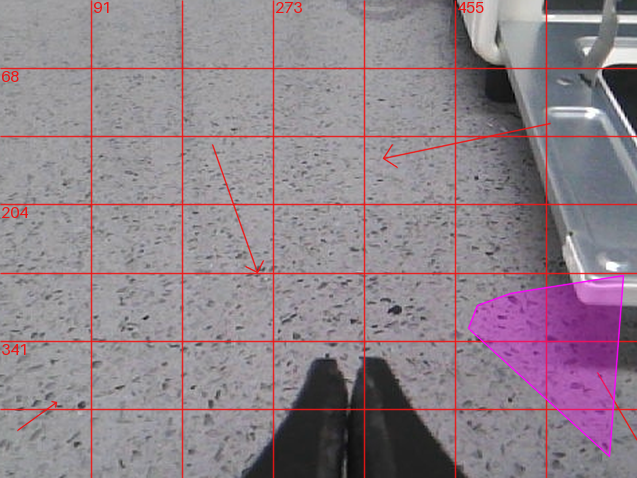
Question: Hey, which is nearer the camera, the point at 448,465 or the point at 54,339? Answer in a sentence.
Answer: Comparing how far the point at 448,465 and the point at 54,339 are from the camera, the nearer is the point at 448,465.

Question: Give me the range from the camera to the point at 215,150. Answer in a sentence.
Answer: The range from the camera to the point at 215,150 is 28.2 cm.

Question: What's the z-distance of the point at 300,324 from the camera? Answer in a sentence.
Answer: Looking through the camera, the point at 300,324 is about 19.5 cm away.

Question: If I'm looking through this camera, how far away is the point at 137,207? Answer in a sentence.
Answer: In camera coordinates, the point at 137,207 has a depth of 25.0 cm.

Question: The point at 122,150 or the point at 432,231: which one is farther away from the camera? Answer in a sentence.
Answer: In this photo, of the point at 122,150 and the point at 432,231, the more distant one is the point at 122,150.

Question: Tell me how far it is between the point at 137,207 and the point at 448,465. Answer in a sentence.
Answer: The straight-line distance between the point at 137,207 and the point at 448,465 is 19.3 cm.

